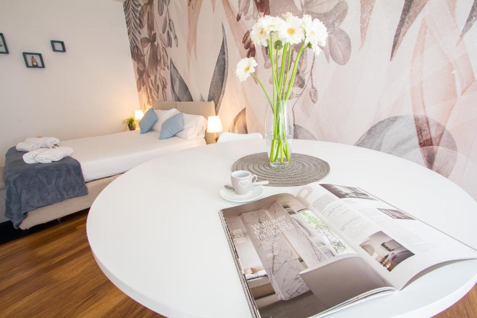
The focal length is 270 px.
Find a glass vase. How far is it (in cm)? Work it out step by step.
Location: (279, 133)
Edge pixels: (279, 100), (279, 168)
Apparent size = 168 − 100 = 68 px
True size ≈ 24.1 cm
Depth = focal length × true size ÷ apparent size = 270 × 24.1 ÷ 68 = 95.7 cm
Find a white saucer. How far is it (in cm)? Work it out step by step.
Location: (243, 197)
Edge pixels: (220, 196), (264, 192)
Apparent size = √((264 − 220)² + (196 − 192)²) = 44 px
True size ≈ 12.8 cm
Depth = focal length × true size ÷ apparent size = 270 × 12.8 ÷ 44 = 78.5 cm
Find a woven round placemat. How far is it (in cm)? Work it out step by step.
Location: (285, 175)
Edge pixels: (232, 165), (329, 172)
Apparent size = √((329 − 232)² + (172 − 165)²) = 97 px
True size ≈ 34.8 cm
Depth = focal length × true size ÷ apparent size = 270 × 34.8 ÷ 97 = 96.9 cm
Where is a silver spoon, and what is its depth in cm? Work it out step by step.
Location: (253, 184)
Edge pixels: (224, 186), (268, 182)
Apparent size = √((268 − 224)² + (186 − 182)²) = 44 px
True size ≈ 13.4 cm
Depth = focal length × true size ÷ apparent size = 270 × 13.4 ÷ 44 = 82.2 cm
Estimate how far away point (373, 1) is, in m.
1.386
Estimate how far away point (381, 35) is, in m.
1.399
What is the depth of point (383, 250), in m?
0.531
